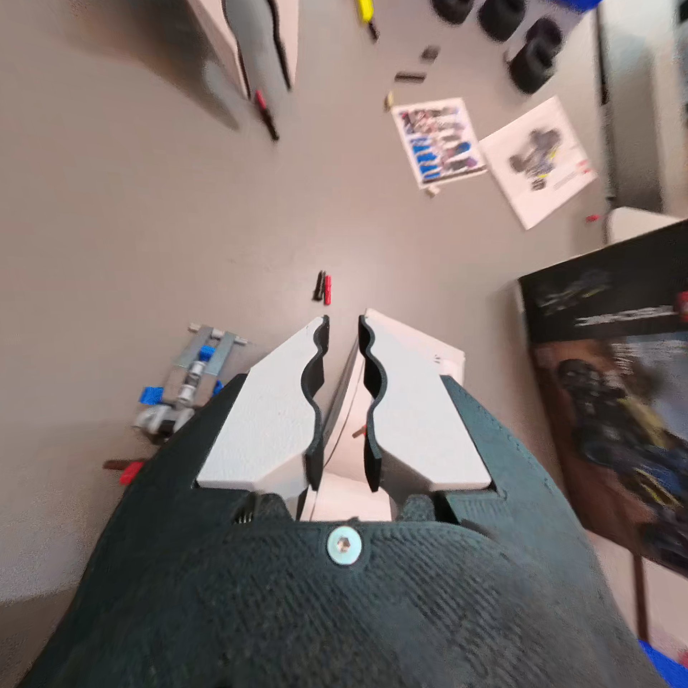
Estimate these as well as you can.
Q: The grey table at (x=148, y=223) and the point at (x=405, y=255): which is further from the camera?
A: point at (x=405, y=255)
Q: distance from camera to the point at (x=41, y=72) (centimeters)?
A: 19.1
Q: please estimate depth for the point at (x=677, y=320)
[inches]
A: 7.4
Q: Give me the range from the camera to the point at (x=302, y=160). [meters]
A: 0.241
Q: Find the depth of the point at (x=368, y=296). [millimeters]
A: 249
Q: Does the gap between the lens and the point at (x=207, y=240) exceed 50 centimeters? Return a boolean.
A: false
